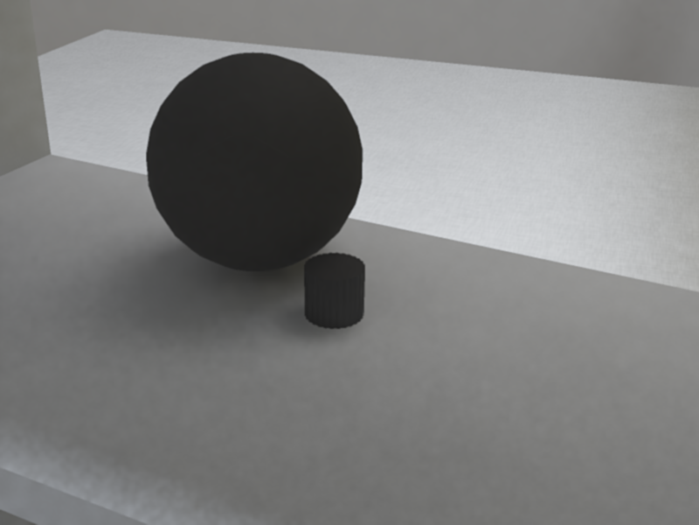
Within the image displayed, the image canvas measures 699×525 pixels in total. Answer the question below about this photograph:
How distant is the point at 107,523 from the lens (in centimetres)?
19.8

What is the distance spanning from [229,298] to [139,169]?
2.508 ft

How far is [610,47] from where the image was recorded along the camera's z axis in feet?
9.596

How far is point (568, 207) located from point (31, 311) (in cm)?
73.9

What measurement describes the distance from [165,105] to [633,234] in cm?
69.2

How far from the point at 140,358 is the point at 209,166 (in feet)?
0.181

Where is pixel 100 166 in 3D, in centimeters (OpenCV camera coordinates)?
(-10.1, -3.9, 37.2)

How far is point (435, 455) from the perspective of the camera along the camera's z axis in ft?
0.700

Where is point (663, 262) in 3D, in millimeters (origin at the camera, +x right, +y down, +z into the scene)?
(282, 0, 827)

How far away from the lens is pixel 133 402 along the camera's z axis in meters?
0.230

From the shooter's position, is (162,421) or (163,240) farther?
(163,240)

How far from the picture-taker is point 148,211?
0.334 metres

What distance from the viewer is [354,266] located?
0.264 meters

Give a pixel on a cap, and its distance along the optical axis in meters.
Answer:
(334, 290), 0.257 meters

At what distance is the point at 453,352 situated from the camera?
0.253 meters

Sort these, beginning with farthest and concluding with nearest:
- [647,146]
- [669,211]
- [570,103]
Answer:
[570,103] > [647,146] > [669,211]

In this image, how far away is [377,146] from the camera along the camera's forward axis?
1086mm

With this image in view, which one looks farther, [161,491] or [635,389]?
[635,389]
